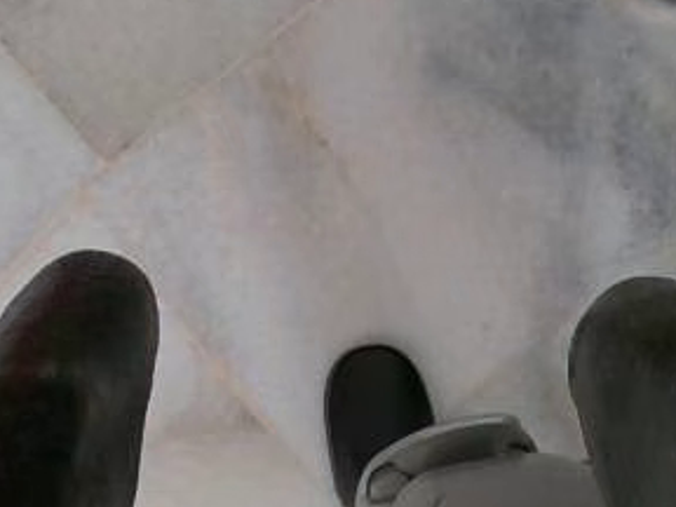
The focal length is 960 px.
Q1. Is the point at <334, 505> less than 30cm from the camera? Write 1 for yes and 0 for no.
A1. 0

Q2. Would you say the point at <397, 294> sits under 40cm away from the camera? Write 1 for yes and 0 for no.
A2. 0

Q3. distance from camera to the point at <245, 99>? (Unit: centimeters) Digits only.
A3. 64.5

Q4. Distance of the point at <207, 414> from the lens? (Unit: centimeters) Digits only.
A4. 62.9

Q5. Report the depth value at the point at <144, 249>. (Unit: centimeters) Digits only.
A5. 63.6

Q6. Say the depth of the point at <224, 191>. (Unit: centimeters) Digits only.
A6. 64.0

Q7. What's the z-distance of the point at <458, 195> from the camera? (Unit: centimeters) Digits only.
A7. 64.5

